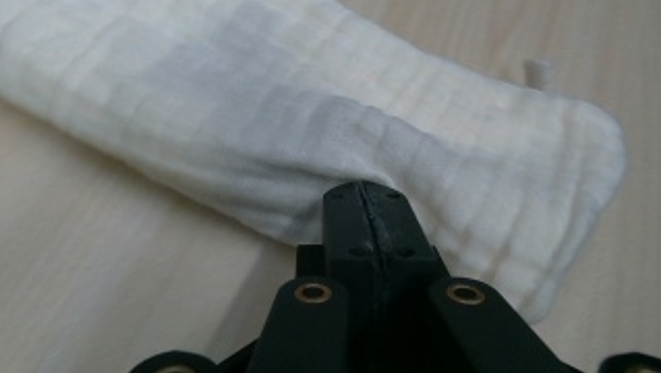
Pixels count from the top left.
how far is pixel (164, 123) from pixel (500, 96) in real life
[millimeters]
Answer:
Approximately 88 millimetres
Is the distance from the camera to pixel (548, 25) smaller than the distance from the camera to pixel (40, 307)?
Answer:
No
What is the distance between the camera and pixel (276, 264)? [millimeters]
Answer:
Approximately 105 millimetres
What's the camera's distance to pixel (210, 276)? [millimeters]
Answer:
Approximately 108 millimetres
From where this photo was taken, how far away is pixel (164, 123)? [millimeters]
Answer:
Approximately 94 millimetres
